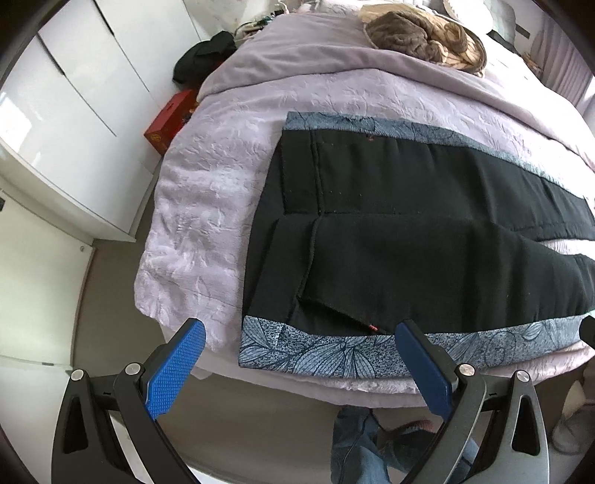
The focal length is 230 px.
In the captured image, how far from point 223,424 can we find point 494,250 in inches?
37.49

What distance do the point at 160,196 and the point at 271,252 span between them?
22.2 cm

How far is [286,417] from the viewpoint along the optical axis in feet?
2.16

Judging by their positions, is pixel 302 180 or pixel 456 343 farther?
pixel 302 180

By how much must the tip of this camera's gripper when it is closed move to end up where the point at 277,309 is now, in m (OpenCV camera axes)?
(-0.021, 0.021, 0.086)

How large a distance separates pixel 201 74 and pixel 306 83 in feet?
3.55

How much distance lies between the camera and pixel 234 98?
354mm

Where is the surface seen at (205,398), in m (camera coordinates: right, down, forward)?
(-0.360, 0.560, 0.694)

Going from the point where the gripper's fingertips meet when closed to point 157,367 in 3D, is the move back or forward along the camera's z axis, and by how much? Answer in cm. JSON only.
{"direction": "back", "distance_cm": 6.4}

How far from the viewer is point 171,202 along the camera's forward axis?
29.4 cm

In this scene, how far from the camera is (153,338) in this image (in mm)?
811

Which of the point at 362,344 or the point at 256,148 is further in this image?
the point at 256,148

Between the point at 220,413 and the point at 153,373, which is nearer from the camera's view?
the point at 153,373

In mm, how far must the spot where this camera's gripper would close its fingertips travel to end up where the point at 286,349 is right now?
91

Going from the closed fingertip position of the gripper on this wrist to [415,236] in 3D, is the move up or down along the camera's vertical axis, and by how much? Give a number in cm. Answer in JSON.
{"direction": "up", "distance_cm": 5.1}

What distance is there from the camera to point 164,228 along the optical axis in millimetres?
282

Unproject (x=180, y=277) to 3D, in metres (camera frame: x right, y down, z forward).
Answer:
(-0.141, 0.030, 0.248)

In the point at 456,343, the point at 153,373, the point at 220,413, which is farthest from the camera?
the point at 220,413

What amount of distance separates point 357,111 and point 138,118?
3.724 feet

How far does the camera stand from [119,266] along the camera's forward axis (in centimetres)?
95.1

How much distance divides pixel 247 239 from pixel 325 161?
0.14m

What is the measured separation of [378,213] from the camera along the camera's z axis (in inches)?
9.76

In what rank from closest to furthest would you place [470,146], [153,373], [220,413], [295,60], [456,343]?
[153,373] < [456,343] < [470,146] < [295,60] < [220,413]

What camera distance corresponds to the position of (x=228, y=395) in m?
0.70

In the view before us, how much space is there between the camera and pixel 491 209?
8.72 inches

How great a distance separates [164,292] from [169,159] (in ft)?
0.77

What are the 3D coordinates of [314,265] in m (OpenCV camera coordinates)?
(0.015, 0.013, 0.226)
